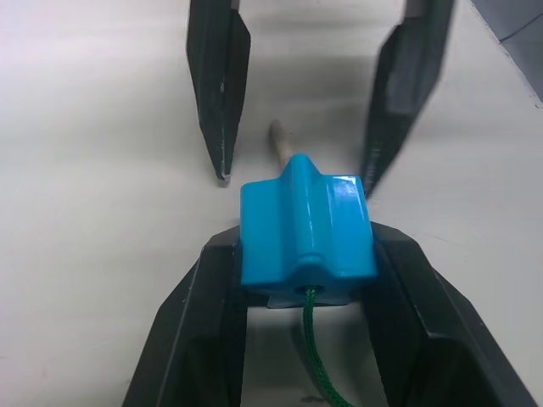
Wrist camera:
The real width of the light blue block is roughly 31mm.
Seen from the camera, the light blue block lies at a depth of 70mm.
